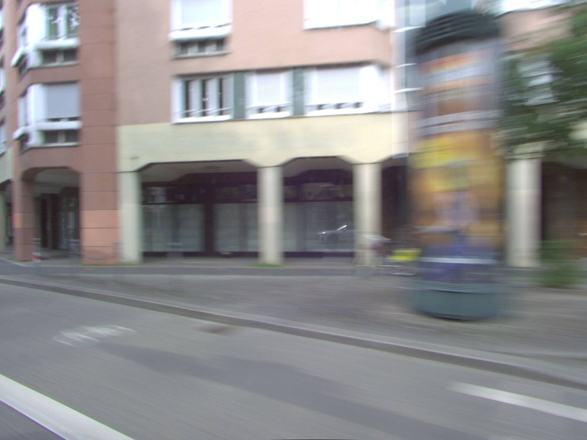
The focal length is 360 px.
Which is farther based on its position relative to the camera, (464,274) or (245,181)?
(245,181)

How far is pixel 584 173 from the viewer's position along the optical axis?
12161mm

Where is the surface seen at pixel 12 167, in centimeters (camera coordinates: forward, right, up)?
(1669, -1243, 223)

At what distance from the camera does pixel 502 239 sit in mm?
5204

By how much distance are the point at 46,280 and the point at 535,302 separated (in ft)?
37.7

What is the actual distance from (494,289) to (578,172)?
33.8ft

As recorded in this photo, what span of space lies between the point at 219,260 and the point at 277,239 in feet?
9.41

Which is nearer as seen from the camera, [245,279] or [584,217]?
[245,279]

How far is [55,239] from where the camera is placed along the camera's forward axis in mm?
21728

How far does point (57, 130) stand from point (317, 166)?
934 cm

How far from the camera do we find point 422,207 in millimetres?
5604

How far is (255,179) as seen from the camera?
14.7 metres

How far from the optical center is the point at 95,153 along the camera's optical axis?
508 inches

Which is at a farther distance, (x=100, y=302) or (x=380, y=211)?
(x=380, y=211)

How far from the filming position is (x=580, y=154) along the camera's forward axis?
7.12 meters

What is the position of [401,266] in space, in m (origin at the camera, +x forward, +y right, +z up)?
(9.06, 2.76, -1.14)

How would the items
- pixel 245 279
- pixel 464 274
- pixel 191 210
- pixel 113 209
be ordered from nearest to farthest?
1. pixel 464 274
2. pixel 245 279
3. pixel 113 209
4. pixel 191 210

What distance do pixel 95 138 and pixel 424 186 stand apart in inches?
463

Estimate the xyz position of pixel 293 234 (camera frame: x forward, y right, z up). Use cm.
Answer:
(1451, 0, -55)

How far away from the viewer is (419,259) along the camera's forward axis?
5726mm

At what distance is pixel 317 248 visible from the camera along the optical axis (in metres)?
14.3

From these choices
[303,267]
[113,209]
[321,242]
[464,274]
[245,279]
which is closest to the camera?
[464,274]

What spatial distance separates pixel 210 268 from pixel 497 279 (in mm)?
8504
